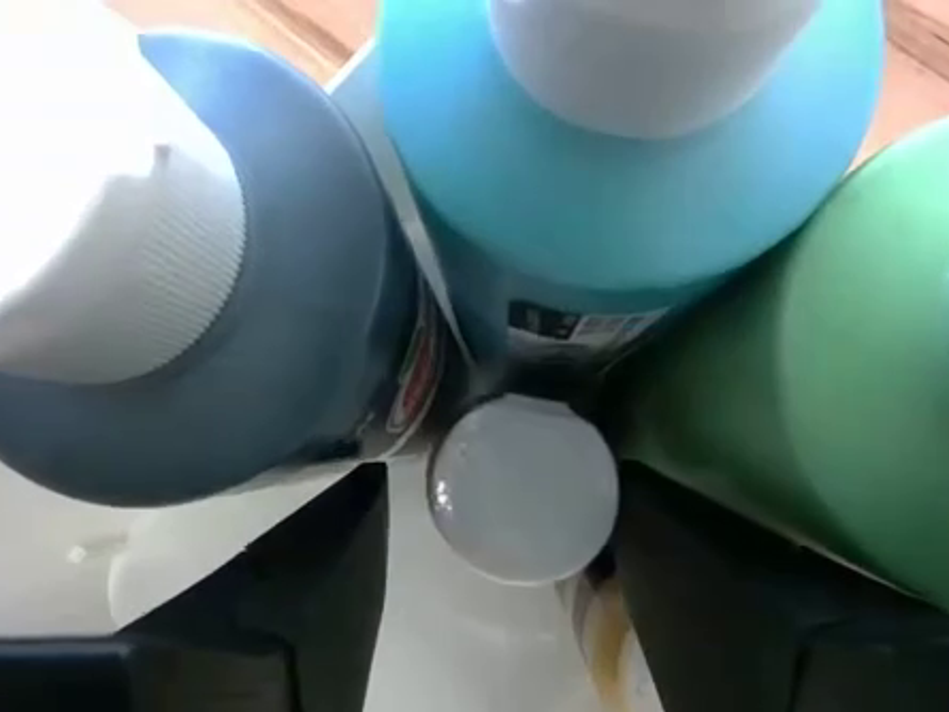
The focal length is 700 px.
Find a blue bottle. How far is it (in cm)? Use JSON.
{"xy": [630, 131], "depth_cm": 5.8}
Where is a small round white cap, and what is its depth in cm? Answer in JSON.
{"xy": [9, 195], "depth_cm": 4.1}
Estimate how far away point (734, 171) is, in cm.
6.1
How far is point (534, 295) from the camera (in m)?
0.073
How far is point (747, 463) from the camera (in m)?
0.076
